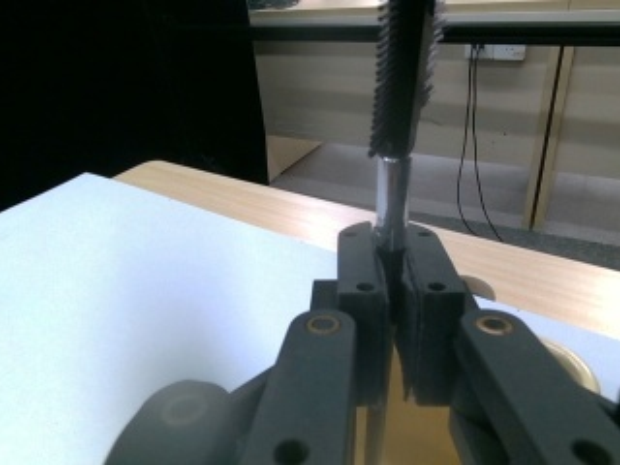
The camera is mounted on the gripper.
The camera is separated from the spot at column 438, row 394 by 80 millimetres.
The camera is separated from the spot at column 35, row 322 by 365 millimetres.
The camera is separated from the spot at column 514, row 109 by 1243 millimetres.
